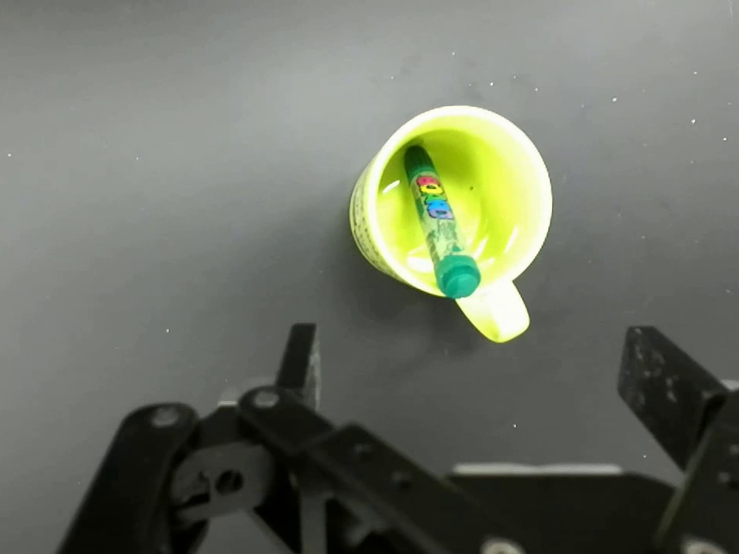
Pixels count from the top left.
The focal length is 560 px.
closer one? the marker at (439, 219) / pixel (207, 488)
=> Pixel (207, 488) is the nearer one.
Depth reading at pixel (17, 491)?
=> I'd say 330 mm.
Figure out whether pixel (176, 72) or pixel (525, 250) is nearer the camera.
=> Pretty sure it's pixel (525, 250).
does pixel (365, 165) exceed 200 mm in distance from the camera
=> Yep
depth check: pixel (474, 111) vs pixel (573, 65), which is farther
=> Pixel (573, 65) is further.
